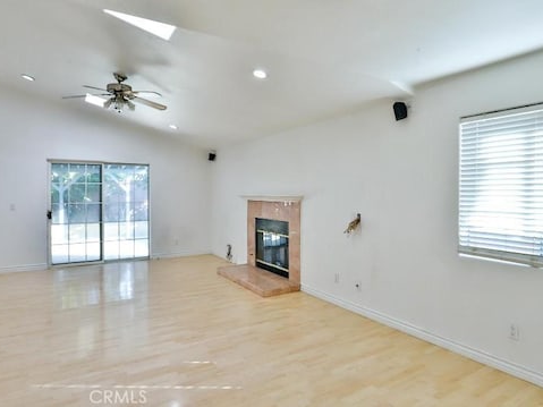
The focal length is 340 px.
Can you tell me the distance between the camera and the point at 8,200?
20.2 ft

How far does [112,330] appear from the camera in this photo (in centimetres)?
352

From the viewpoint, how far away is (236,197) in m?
6.83

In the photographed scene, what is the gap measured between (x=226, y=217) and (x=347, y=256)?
3718 millimetres

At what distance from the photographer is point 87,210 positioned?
6.79 metres

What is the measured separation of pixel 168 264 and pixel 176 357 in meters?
4.09

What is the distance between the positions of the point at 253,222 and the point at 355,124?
9.40ft

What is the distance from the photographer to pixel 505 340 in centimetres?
248

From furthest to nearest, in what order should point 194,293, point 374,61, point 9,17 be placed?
point 194,293, point 9,17, point 374,61

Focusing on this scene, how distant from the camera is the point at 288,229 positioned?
515 centimetres

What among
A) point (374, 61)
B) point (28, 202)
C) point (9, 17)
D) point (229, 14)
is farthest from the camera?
point (28, 202)

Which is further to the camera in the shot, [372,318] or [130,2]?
[372,318]

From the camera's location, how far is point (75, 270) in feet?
20.8

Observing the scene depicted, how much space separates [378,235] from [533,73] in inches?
78.1

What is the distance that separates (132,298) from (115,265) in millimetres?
2399

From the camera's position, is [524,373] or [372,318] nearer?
[524,373]

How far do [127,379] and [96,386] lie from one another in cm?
19

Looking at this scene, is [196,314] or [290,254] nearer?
[196,314]

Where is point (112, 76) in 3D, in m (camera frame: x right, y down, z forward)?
(-1.91, -1.54, 4.27)

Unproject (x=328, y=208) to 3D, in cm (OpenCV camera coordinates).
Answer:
(75, 6, 436)

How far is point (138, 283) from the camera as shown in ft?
17.6

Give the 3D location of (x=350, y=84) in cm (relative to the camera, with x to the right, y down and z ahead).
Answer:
(77, -114, 320)

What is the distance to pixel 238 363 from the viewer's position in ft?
9.09
